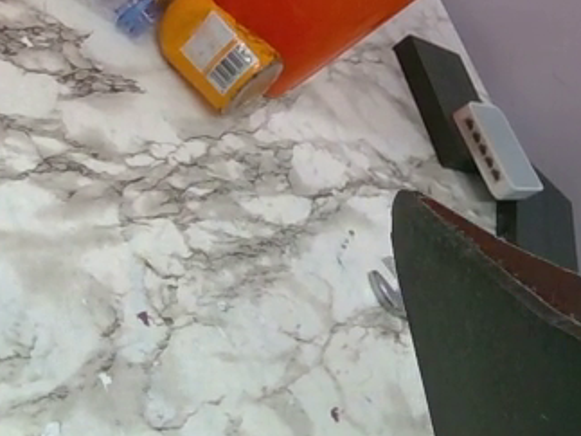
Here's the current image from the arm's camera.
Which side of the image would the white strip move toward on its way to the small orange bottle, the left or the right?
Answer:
left
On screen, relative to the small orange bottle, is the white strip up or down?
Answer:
down
